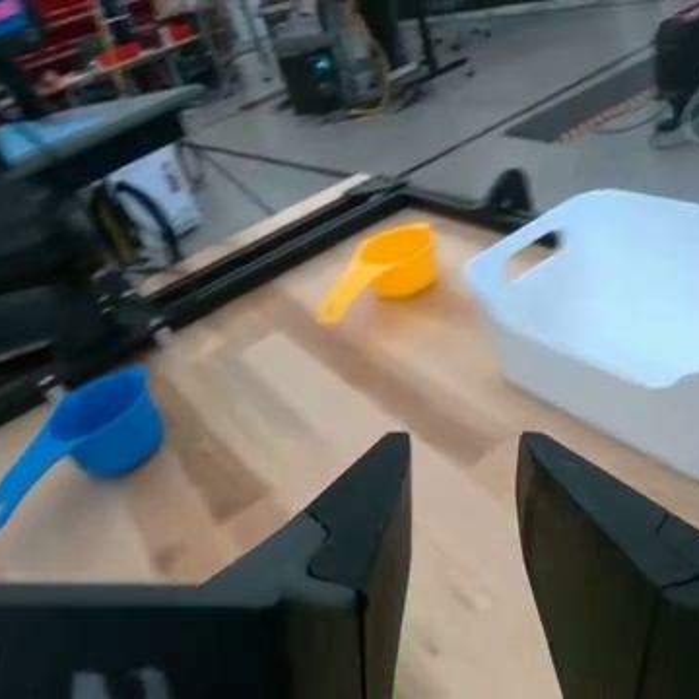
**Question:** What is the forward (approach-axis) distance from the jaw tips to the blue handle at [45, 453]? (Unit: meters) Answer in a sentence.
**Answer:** Counting only the direction the gripper points, the blue handle at [45, 453] is ahead of the jaw tips by 0.28 meters.

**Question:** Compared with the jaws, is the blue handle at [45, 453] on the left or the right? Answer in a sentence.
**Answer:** The blue handle at [45, 453] is positioned to the gripper's left.

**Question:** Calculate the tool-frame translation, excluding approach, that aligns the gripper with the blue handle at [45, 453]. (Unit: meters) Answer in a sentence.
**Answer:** The in-plane displacement from the gripper axis to the blue handle at [45, 453] amounts to 0.26 meters left and 0.16 meters down.

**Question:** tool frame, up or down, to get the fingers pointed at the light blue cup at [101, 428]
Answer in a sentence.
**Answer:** In the gripper's own frame, the vertical direction toward the light blue cup at [101, 428] is down.

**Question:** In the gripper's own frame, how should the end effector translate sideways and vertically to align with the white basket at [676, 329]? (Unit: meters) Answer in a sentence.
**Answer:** Aligning the claw with the white basket at [676, 329] in the gripper's frame takes 0.17 meters right and 0.08 meters down.

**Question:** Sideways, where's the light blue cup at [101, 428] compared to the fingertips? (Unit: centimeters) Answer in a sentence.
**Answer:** The TCP must translate sideways to align with the light blue cup at [101, 428], by 22 centimeters left.

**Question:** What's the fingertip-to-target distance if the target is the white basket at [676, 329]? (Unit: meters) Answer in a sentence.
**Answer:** Right now, the white basket at [676, 329] is 0.37 meters from the gripper tips.

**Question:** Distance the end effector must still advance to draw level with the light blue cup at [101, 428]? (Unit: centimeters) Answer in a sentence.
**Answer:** The approach-axis offset between the TCP and the light blue cup at [101, 428] is 29 centimeters.

